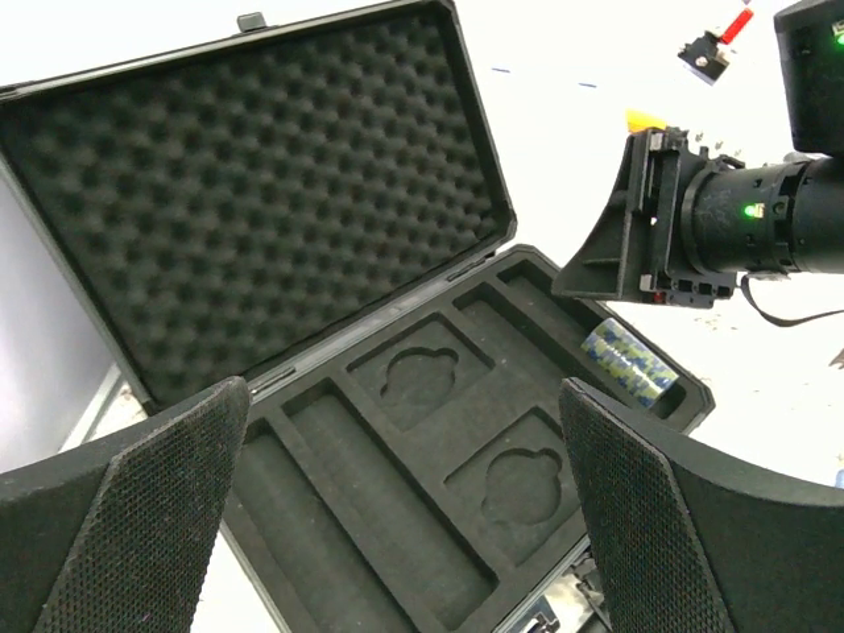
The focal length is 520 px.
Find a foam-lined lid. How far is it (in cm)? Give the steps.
Location: (239, 197)
Opposite edges: (62, 256), (487, 131)
Span in pixels = sqrt((487 - 62)^2 + (256 - 131)^2) = 443 px
Real span ≈ 31.8 cm
Distance from the camera = focal length * real span / span in pixels = 520 * 31.8 / 443 = 37.3 cm
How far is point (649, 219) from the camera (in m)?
0.297
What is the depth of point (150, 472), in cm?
9.7
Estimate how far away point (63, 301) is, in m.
0.360
